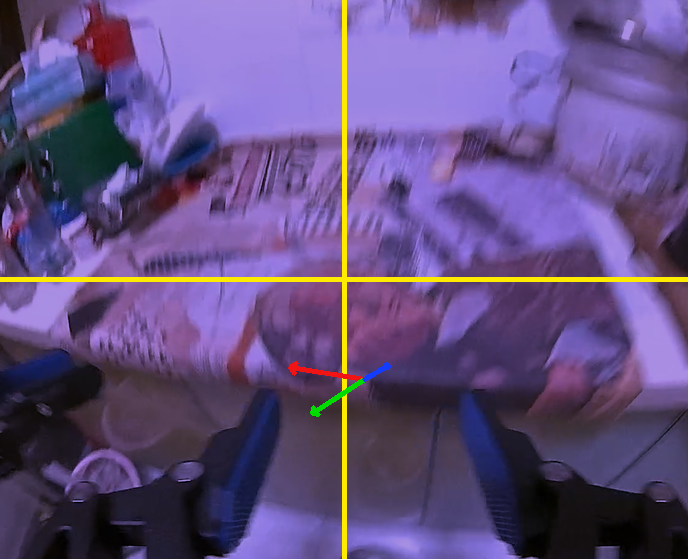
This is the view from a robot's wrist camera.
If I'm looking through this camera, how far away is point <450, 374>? 30.9 cm.
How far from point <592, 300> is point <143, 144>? 78.9 cm.
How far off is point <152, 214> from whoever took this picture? 64.4 cm.
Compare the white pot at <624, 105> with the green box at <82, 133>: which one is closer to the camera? The white pot.
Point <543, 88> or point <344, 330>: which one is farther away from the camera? Point <543, 88>.
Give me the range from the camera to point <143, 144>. 64.6 cm.
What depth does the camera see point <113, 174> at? 65.7 cm.
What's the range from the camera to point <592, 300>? 34.3 cm.
